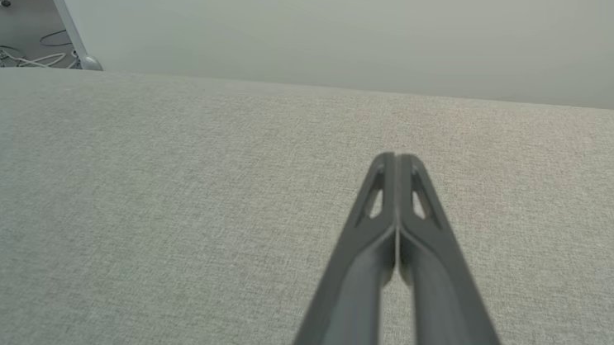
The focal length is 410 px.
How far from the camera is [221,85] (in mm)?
506

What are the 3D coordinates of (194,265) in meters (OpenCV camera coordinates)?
(-0.070, 0.059, 0.284)

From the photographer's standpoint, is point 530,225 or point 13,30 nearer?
point 530,225

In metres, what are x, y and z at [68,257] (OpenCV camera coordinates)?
(-0.156, 0.055, 0.305)

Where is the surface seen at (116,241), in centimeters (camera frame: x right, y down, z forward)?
(-12.8, 4.6, 30.9)

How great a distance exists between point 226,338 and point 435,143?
0.752ft

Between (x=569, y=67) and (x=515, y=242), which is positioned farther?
(x=569, y=67)

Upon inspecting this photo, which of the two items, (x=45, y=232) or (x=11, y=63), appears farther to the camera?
(x=11, y=63)

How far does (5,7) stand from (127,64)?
1777 millimetres

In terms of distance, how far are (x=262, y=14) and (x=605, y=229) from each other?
0.596m

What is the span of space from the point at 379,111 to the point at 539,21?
31.2 cm

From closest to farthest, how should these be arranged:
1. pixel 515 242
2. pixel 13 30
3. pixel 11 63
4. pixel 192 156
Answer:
pixel 515 242 → pixel 192 156 → pixel 11 63 → pixel 13 30

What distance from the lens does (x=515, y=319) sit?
0.227 m

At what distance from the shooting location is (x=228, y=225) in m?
0.307

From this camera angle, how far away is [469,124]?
0.385m

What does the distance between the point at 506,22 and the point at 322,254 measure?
0.465 metres

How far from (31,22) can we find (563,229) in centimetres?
229.2

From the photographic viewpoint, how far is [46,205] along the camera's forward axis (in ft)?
1.134

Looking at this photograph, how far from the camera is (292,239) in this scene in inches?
11.37

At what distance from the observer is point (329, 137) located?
14.94 inches

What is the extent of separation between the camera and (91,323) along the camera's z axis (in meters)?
0.265

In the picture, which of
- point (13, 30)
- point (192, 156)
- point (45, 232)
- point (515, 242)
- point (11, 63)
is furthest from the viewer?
point (13, 30)

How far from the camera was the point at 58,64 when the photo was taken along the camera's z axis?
1545 mm
